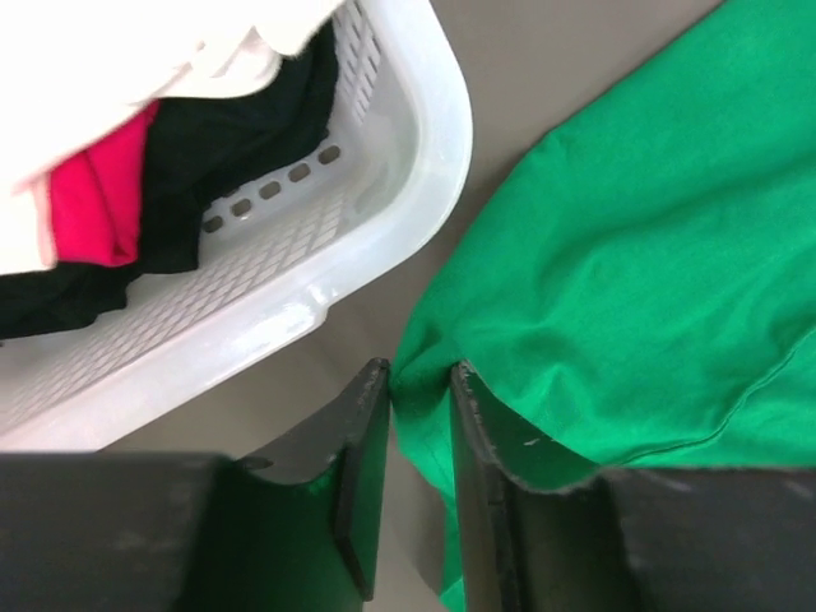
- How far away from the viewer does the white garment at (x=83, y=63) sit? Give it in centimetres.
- I'd say 14.4 centimetres.
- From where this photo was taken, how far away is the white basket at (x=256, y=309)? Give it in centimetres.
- Estimated at 13.7 centimetres.
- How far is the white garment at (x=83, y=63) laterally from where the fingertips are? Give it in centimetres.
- 9.9 centimetres to the left, more or less.
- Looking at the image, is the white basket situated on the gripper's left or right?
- left
